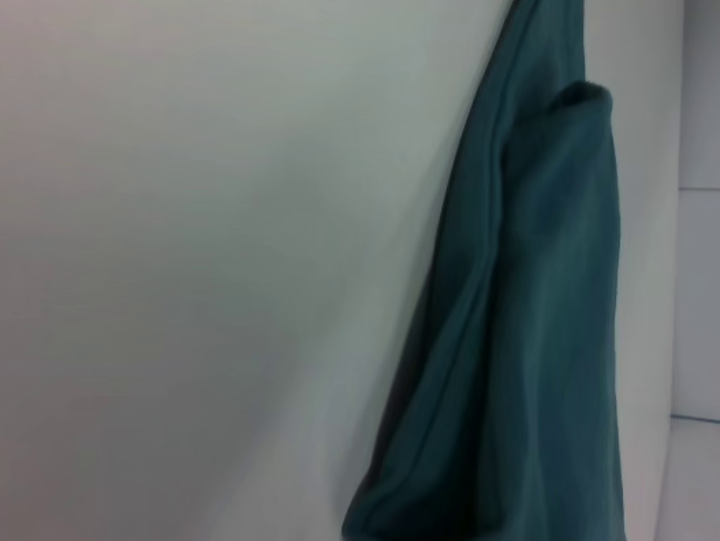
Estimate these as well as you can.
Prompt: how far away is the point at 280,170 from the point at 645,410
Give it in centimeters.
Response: approx. 75.9 centimeters

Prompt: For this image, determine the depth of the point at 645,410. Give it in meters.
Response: approx. 0.809 meters

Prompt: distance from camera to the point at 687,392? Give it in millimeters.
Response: approx. 1167 millimeters

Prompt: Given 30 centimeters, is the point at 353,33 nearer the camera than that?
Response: yes

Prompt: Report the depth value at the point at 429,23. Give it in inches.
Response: approx. 6.9 inches

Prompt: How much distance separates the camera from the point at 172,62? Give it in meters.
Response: approx. 0.094 meters

